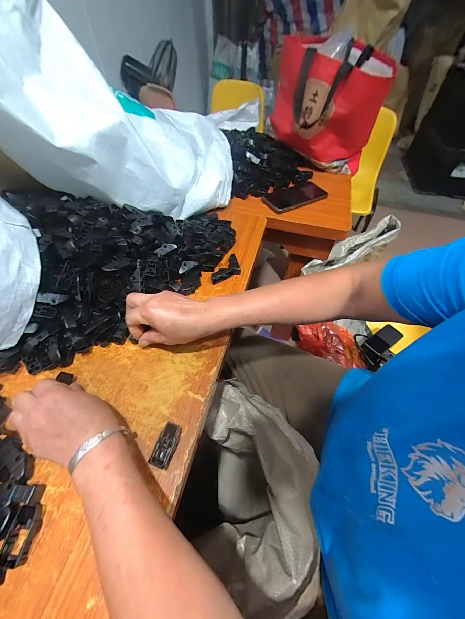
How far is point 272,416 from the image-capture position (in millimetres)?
454

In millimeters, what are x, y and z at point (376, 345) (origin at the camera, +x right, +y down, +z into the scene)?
(394, 98, 700)

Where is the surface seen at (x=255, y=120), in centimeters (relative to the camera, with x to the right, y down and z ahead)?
(9.2, -77.3, 104.7)

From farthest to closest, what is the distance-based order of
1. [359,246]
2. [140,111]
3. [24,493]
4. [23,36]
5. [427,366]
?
[359,246], [140,111], [23,36], [24,493], [427,366]

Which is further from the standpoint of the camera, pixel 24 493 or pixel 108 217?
pixel 108 217

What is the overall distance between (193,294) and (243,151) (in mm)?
489

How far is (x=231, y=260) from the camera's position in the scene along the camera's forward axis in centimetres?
51.0

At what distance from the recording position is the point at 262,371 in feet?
1.740

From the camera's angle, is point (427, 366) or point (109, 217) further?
point (109, 217)

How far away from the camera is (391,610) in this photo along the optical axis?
175 millimetres

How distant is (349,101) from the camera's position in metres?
0.643

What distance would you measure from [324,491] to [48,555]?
1.030 ft

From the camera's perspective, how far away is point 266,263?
4.444 feet

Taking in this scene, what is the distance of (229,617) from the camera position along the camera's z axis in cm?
19.0

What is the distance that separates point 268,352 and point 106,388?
31.8 centimetres

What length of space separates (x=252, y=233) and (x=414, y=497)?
1.687 feet

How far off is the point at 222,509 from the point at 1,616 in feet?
1.885

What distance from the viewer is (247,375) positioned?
1.756 feet

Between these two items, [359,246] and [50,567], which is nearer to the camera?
[50,567]

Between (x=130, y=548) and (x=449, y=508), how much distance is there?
0.257 m

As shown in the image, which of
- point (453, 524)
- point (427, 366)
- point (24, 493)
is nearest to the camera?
point (453, 524)

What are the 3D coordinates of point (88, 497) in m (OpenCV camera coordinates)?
(-0.137, 0.179, 0.243)

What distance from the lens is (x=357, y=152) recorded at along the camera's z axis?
776mm
